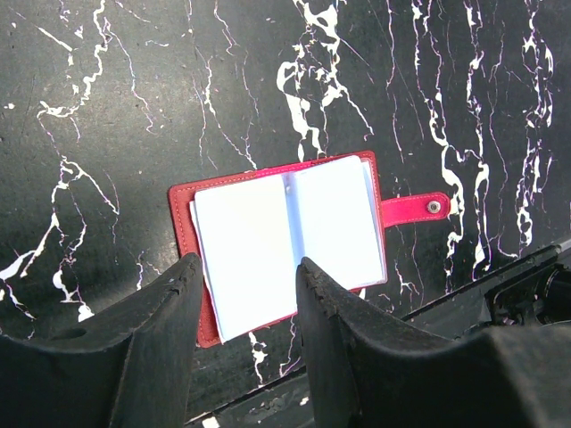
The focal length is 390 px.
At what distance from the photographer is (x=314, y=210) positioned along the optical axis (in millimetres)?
268

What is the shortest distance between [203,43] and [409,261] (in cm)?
23.4

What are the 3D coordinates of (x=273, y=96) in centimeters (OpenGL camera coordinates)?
(-0.8, 7.7, -25.5)

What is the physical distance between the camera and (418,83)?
32.2cm

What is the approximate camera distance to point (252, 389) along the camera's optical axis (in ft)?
0.873

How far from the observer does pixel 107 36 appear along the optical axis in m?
0.200

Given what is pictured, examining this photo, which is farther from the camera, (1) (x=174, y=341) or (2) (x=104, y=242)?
(2) (x=104, y=242)

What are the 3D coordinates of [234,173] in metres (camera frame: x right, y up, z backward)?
(-0.033, 0.026, -0.245)

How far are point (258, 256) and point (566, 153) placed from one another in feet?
1.280

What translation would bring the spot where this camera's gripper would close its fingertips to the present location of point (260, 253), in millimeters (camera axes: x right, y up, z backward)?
(-1, -7, -102)

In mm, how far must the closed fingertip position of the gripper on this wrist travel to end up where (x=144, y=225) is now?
98

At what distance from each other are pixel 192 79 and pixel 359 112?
0.128m

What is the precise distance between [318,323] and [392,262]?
0.240 metres

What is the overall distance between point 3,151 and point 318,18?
0.212 m

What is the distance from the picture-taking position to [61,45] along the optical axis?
0.189 meters

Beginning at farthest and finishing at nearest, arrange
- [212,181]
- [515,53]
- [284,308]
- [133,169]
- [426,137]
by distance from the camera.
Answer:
1. [515,53]
2. [426,137]
3. [284,308]
4. [212,181]
5. [133,169]

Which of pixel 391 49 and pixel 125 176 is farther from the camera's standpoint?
pixel 391 49

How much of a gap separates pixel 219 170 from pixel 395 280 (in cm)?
17.9

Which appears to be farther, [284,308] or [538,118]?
[538,118]

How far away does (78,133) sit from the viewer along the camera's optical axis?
197 millimetres

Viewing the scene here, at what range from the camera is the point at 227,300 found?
0.240m

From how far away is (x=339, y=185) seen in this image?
27.6cm

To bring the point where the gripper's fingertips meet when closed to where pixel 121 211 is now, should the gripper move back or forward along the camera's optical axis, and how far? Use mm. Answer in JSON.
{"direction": "forward", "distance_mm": 63}

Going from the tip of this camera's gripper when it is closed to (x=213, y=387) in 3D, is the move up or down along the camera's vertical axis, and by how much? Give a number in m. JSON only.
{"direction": "down", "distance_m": 0.096}

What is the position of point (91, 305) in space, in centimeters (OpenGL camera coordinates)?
(-10.9, -5.1, -20.7)

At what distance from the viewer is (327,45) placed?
274mm

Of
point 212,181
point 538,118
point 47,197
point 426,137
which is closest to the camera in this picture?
point 47,197
